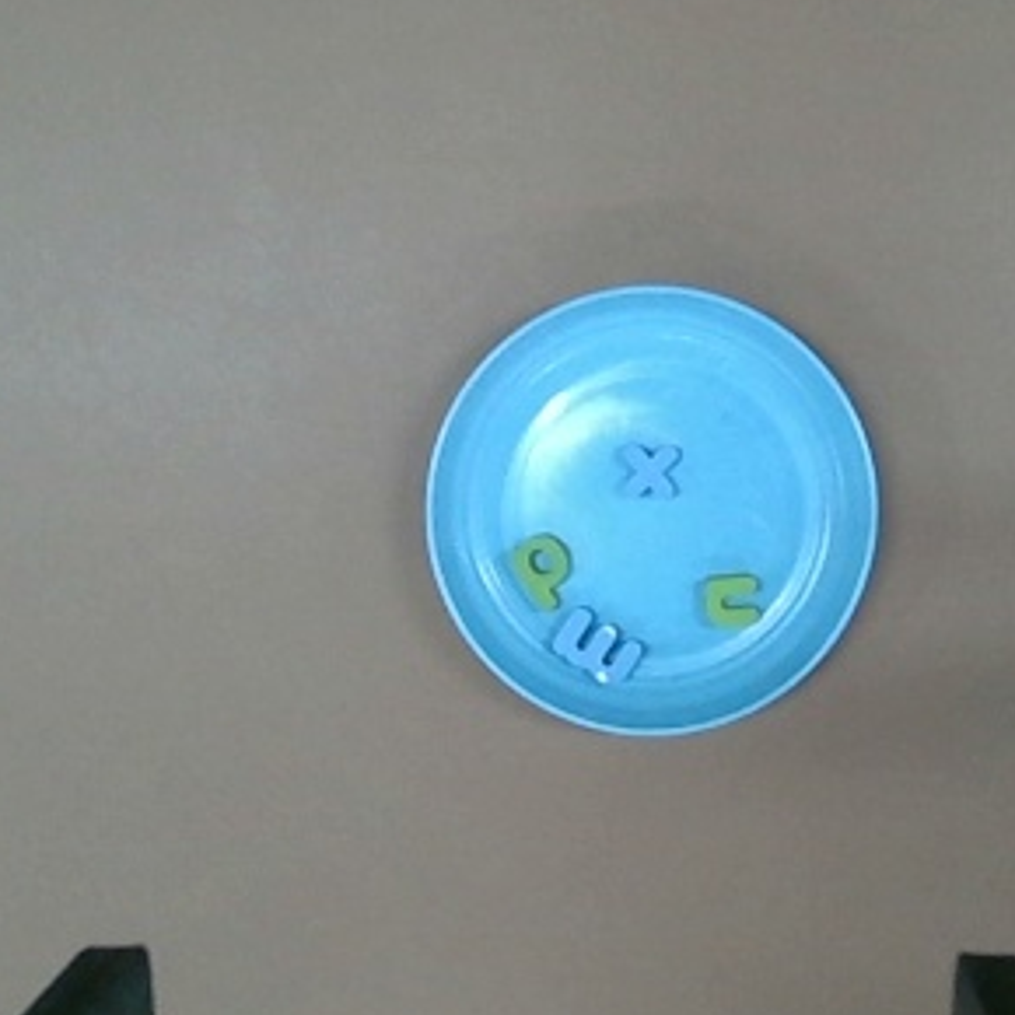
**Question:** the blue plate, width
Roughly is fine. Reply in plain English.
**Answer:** Somewhere near 8 inches.

